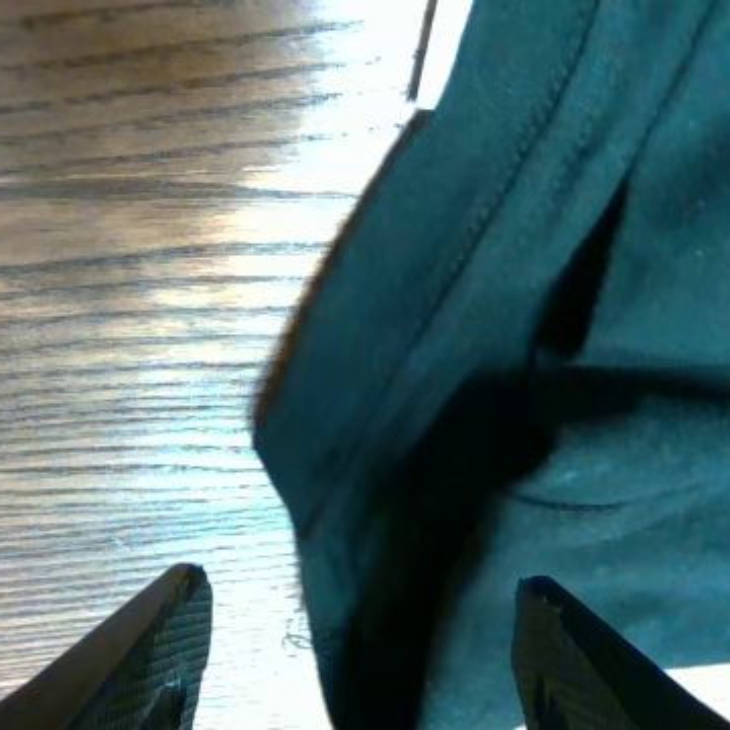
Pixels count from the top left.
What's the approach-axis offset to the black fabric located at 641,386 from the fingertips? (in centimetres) That'd be 4.7 cm.
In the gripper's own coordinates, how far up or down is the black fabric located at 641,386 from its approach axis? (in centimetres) Nudge it 1.0 cm up.
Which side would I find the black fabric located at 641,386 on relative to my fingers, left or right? Right, no doubt.
